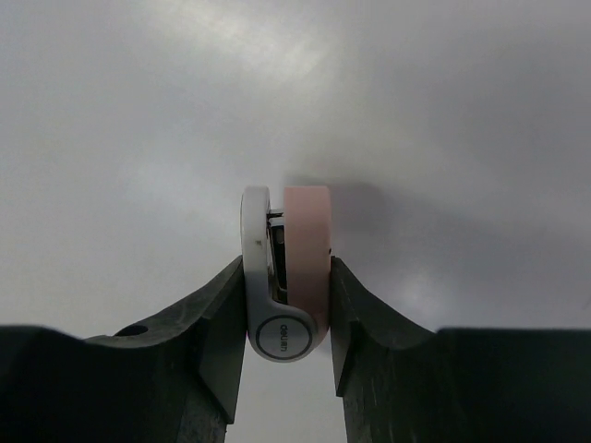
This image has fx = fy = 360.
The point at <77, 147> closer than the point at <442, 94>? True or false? False.
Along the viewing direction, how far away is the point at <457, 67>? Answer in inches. 5.0
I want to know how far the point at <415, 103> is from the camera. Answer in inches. 5.3
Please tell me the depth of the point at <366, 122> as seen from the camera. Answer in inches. 5.5
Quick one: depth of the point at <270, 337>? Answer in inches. 5.1
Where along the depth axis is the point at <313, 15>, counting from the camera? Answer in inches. 5.1
